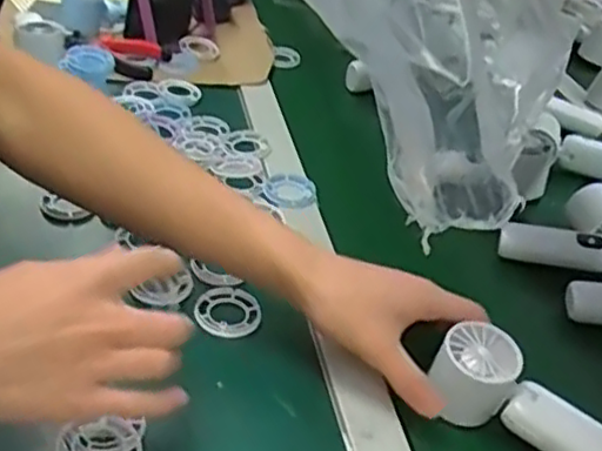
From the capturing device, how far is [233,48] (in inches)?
40.39

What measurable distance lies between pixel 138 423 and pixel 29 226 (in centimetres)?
26.4

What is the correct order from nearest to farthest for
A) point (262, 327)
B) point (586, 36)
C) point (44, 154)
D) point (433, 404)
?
point (433, 404) < point (262, 327) < point (44, 154) < point (586, 36)

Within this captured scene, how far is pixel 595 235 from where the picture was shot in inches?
27.96

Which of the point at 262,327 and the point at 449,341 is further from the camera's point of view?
the point at 262,327

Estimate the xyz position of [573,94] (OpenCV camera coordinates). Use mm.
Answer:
(368, -177, 1041)

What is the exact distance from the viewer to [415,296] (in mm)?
528

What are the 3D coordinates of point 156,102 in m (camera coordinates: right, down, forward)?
(-0.169, -0.144, 0.875)

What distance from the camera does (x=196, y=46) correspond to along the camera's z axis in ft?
3.385

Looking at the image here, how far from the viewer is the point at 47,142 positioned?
644mm

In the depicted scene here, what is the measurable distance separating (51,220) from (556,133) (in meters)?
0.568

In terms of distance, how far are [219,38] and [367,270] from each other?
0.644m

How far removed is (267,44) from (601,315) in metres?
0.607

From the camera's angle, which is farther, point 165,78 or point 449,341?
point 165,78

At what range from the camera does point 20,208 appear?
65.6 centimetres

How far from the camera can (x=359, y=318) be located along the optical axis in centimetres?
51.5

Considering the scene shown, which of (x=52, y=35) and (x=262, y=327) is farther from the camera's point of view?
(x=52, y=35)

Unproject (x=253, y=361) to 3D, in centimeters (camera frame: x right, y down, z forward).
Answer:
(-3.6, 10.1, 55.6)

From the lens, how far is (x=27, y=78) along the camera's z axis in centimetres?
55.8

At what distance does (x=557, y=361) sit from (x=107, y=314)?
1.543ft

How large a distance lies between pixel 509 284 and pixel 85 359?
0.452m

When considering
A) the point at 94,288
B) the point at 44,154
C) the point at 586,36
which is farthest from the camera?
the point at 586,36

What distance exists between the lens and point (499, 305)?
2.391ft
